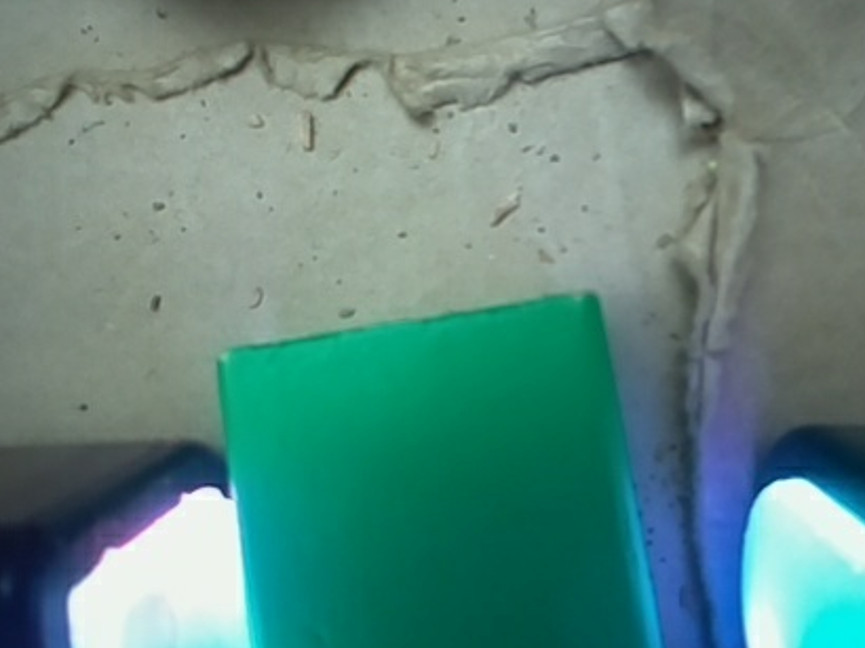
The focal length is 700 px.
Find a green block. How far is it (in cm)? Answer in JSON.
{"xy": [448, 562], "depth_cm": 5.0}
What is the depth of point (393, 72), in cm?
7.0
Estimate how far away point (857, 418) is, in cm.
6.3
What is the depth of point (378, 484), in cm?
5.1
